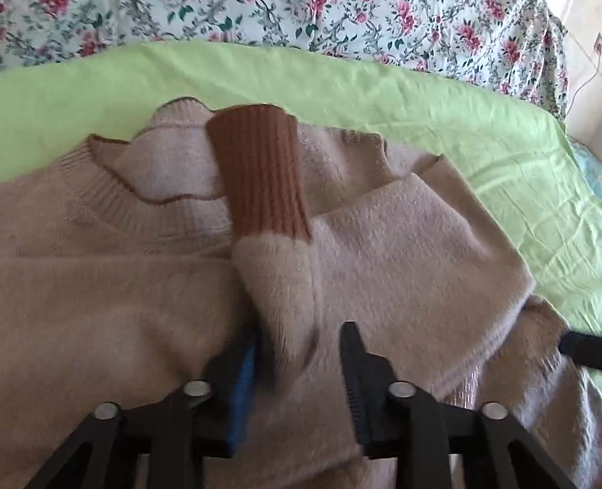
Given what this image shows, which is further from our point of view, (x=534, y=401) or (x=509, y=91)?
(x=509, y=91)

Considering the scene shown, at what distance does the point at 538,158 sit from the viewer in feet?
1.34

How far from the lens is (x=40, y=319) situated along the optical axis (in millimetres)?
107

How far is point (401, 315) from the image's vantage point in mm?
160

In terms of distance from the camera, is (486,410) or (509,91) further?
(509,91)

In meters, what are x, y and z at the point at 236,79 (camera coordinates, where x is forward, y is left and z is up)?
(0.263, 0.061, 0.155)

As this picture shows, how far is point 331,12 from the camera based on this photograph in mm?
309

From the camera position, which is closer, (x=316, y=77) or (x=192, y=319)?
(x=192, y=319)

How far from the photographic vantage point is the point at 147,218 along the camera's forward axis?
156 millimetres

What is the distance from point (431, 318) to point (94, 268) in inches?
7.07

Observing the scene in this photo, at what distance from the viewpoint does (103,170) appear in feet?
0.50

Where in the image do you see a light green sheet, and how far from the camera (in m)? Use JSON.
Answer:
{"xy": [305, 81], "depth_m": 0.296}

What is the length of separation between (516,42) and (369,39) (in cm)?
36.8

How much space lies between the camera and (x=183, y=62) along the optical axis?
0.25 meters

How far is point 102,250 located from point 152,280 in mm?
35

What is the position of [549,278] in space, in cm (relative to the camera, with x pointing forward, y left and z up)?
(22.6, -23.3, -3.1)

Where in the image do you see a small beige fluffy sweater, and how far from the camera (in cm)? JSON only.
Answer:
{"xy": [51, 294], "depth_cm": 11.5}

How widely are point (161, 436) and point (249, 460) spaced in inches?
2.34

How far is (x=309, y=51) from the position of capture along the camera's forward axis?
309 millimetres
